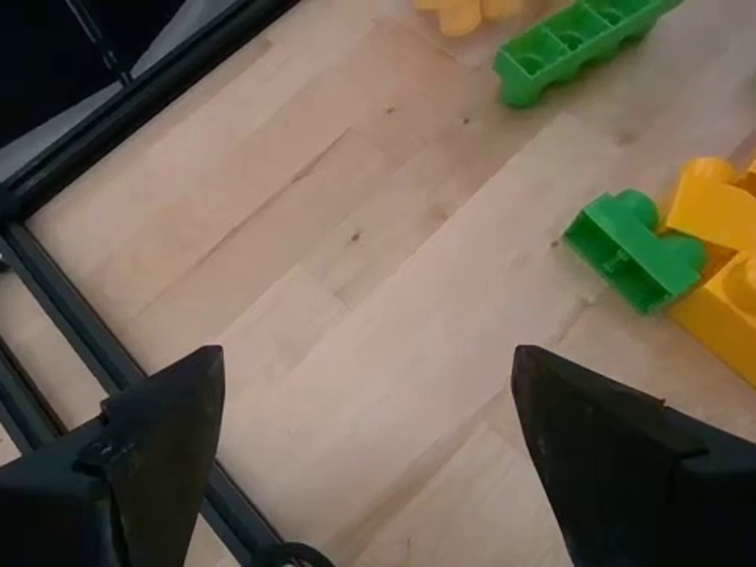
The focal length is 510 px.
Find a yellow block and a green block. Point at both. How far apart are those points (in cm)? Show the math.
Yellow block: at (739, 312), depth ~ 24.2 cm
Green block: at (649, 265), depth ~ 26.0 cm
Offset across the image ~ 3.9 cm
Depth offset = 26.0 - 24.2 = 1.8 cm
Straight-line distance = sqrt(offset across the image**2 + depth offset**2) = sqrt(3.9**2 + 1.8**2) = 4.3 cm
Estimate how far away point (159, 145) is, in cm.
36.3
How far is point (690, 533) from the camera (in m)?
0.06
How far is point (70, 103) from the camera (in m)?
1.45
